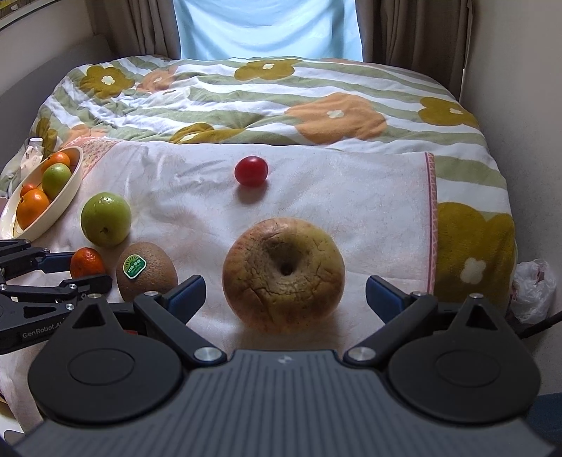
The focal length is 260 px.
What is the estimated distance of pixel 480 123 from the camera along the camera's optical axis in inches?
31.56

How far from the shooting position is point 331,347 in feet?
0.496

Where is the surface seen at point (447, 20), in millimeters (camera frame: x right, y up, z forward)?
(764, 912, 772)

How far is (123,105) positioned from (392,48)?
130.5cm

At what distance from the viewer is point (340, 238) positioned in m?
0.207

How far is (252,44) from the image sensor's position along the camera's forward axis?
4.232ft

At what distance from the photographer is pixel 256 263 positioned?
0.135 metres

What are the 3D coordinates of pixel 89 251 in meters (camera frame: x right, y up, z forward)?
(-0.175, -0.033, 0.188)

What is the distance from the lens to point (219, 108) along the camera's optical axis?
0.780 metres

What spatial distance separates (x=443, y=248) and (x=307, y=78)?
0.750 meters

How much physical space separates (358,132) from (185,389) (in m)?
0.677

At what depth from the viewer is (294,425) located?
0.119ft

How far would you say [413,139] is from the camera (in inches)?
22.88

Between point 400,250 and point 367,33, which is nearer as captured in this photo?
point 400,250

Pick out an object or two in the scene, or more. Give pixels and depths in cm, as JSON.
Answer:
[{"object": "apple", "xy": [283, 272], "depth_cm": 13.7}]

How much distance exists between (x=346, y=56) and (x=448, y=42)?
58.7 centimetres

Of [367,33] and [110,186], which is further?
[367,33]

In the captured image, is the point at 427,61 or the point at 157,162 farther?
the point at 427,61
